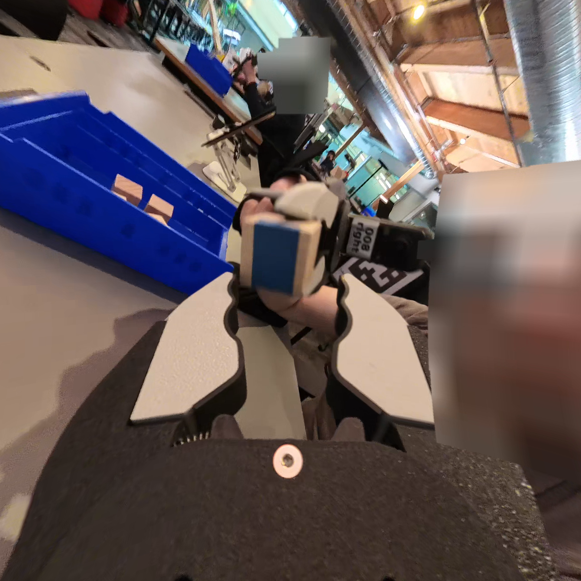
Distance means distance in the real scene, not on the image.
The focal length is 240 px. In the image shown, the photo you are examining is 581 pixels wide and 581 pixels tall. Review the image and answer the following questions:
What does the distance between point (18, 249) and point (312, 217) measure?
13.10 inches

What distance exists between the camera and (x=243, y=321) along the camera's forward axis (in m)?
0.47

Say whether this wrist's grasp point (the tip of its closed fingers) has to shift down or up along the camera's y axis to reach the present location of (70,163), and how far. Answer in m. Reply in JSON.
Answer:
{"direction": "up", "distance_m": 0.199}

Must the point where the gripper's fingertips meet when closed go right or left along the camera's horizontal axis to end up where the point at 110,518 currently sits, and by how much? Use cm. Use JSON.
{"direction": "left", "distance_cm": 3.0}

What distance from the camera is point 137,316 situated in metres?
0.32

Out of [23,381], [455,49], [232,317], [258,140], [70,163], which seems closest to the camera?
[232,317]

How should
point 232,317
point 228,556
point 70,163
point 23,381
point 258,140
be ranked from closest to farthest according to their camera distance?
point 228,556, point 232,317, point 23,381, point 70,163, point 258,140

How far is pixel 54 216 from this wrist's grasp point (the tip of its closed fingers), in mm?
326

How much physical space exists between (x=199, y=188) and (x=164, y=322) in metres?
0.46

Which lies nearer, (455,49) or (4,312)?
(4,312)

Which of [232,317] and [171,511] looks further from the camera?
[232,317]

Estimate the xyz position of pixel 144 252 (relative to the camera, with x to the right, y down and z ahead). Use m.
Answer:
(-0.201, -0.052, 0.335)

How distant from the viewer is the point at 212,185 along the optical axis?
0.86m

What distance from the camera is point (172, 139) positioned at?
84.6 cm

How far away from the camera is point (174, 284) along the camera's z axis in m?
0.38

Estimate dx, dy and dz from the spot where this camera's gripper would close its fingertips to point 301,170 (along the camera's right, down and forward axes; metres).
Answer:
(0.011, -0.107, 0.089)

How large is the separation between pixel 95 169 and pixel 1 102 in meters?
0.19

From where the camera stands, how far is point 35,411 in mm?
202

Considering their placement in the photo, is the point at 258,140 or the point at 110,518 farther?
the point at 258,140

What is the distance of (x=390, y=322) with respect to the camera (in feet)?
0.30

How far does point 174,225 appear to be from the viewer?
0.49 metres

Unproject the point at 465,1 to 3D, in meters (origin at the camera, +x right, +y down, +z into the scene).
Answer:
(2.243, -3.697, 3.124)

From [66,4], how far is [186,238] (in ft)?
4.92

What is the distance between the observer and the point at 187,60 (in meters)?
1.53

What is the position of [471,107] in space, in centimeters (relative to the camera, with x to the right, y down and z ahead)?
(332.8, -336.2, 448.7)

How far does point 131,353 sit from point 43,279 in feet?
0.96

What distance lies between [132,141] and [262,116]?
15.73 inches
